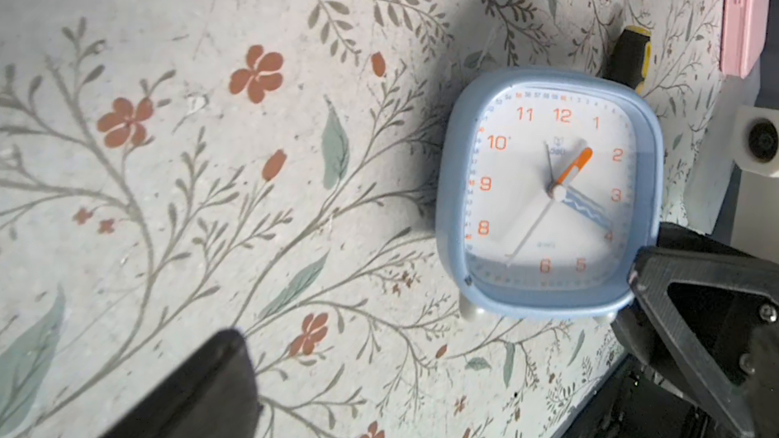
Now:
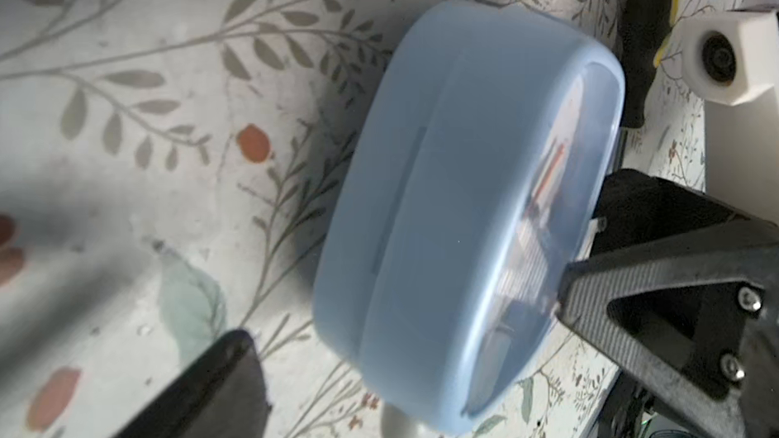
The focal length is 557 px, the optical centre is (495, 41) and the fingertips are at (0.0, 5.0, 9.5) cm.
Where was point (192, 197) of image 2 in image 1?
[347, 83]
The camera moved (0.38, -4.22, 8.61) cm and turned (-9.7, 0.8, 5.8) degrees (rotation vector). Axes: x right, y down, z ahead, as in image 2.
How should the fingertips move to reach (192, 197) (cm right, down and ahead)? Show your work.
Same point in image 1: (347, 83)
Lens distortion: small
With the camera's turn undone = (347, 83) rotated by (9.7, -0.8, -5.8) degrees = (339, 4)
Shift in y = 4 - 197 = -193 px
Pixels from centre = 4 - 41 = -37 px
Depth = (focal length * move down - pixels from centre * move ahead) / shift = (557 * (-4.22) - (-37) * 8.61) / (-193) = (-2350.54 - (-318.57)) / (-193) = -2031.97 / (-193) = 10.5 cm
Right of the camera = (x - centre x) * depth / focal length = (192 - 495) * 10.5 / 557 = -5.7 cm
Down from the camera = (y - centre y) * depth / focal length = (197 - 41) * 10.5 / 557 = 2.9 cm
Offset = (right, down, depth) - fingertips = (-5.7, 2.9, 10.5) - (0.0, 5.0, 9.5) = (-5.7, -2.1, 1.0) cm
Would the fingertips close on that exact spot? no
